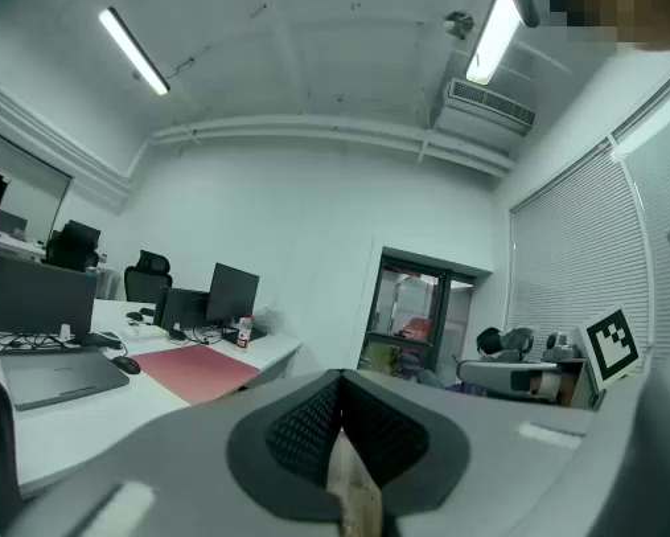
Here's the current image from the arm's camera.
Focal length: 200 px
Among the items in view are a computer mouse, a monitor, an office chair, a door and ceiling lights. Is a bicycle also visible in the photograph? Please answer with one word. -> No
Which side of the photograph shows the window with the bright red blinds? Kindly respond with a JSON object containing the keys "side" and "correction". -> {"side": "right", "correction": "The blinds are not bright red; they are white or pale grey."}
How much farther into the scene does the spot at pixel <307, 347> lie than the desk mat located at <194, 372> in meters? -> It's 1.12 metres farther away.
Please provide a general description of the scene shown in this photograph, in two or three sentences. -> The photograph shows a white-walled office with desks, computer equipment and office chairs on the left, viewed through a wide-angle lens. A dark-framed glass door stands toward the right of the far wall, beside windows covered by blinds, and long lights are mounted overhead. The dark, textured jaws of a gripper occupy the lower centre of the view.
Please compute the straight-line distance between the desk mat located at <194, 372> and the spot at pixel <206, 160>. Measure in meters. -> About 2.95 metres, straight-line.
